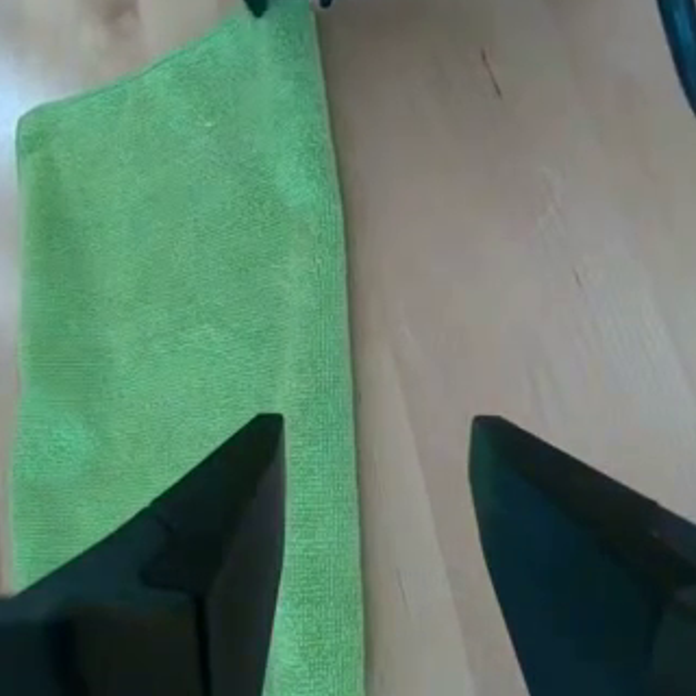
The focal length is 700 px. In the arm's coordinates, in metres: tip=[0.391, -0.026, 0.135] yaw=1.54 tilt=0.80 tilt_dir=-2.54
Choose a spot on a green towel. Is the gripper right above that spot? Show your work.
Green towel: pixel (183, 231)
Going straight down, the gripper lands at: (581, 485)
Gap right in the picture ≈ -0.169 m
Gap up in the picture ≈ 0.120 m
Picture right, in the arm's axes = (cos(yaw), sin(yaw)) = (cos(1.54), sin(1.54)) = (0.031, 1.000)
Picture up, in the arm's axes = (-sin(yaw), cos(yaw)) = (-1.000, 0.031)
Move = gap right × picture right + gap up × picture up = -0.169 × (0.031, 1.000) + 0.120 × (-1.000, 0.031) = (-0.125, -0.165) m
New position = tip + move = (0.391, -0.026) + (-0.125, -0.165) = (0.266, -0.191) m
Length of the move = √((-0.125)² + (-0.165)²) = 0.207 m
Lined up (within 0.02 m)? 0.207 ≥ 0.02, so no
